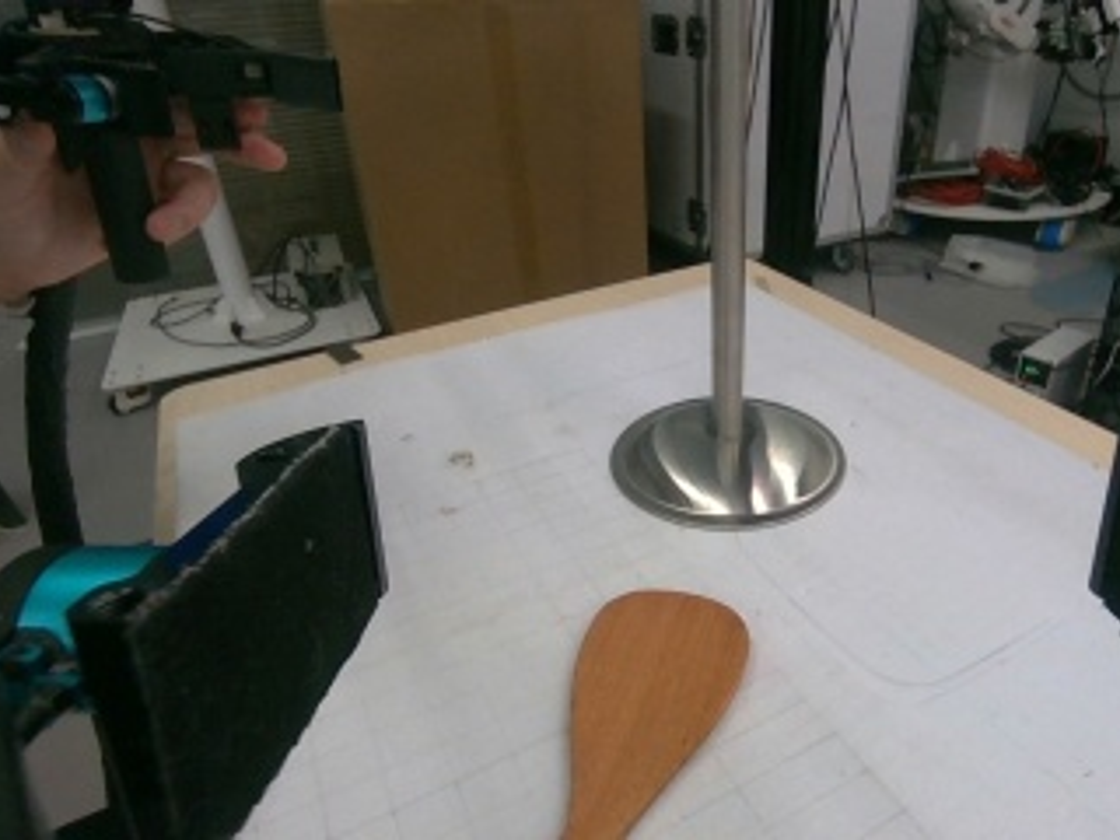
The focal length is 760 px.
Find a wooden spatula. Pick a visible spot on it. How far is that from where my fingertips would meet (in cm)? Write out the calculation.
Where the fingertips would meet: pixel (714, 462), depth ~ 11.2 cm
Wooden spatula: pixel (663, 656), depth ~ 34.1 cm
Ahead = object depth - fingertip depth = 34.1 - 11.2 = 22.9 cm
Right of the fingertips ~ -0.5 cm
Down from the fingertips ~ 10.0 cm
Total distance = sqrt(ahead**2 + right**2 + down**2) = sqrt(22.9**2 + (-0.5)**2 + 10.0**2) = 25.0 cm
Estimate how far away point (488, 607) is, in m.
0.380
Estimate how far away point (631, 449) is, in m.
0.494
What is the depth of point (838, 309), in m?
0.688
